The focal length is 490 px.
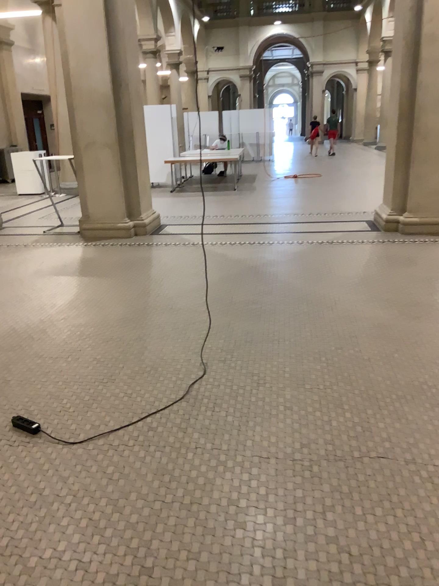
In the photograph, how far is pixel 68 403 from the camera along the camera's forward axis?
2797 mm

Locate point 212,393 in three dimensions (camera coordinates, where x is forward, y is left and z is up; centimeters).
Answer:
(283, 3, -62)

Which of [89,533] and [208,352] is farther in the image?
[208,352]

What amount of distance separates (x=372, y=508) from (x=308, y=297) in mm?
2417

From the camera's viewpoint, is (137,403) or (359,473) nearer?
(359,473)

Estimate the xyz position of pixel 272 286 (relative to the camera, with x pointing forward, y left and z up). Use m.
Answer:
(4.57, -0.50, 0.00)

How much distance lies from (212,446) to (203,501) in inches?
14.2

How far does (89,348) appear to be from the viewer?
3479 mm

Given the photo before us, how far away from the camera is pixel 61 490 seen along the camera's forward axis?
7.02 feet

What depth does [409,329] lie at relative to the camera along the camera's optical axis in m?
3.54

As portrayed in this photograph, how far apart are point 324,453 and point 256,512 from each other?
0.49 m

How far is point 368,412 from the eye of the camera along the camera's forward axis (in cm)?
260

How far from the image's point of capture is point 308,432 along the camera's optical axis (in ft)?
8.05

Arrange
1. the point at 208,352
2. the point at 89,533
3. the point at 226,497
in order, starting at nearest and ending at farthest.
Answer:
the point at 89,533 → the point at 226,497 → the point at 208,352

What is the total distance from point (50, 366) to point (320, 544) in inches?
82.9

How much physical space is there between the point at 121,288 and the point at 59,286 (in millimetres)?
657

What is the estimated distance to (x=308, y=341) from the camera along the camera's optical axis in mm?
3441

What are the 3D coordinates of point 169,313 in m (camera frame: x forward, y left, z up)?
(4.01, 0.40, -0.22)

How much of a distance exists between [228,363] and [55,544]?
1.55 meters

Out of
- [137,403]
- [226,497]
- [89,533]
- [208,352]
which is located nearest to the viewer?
[89,533]

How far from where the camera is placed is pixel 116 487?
214cm

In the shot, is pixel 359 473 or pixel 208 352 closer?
pixel 359 473

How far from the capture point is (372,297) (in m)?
4.17
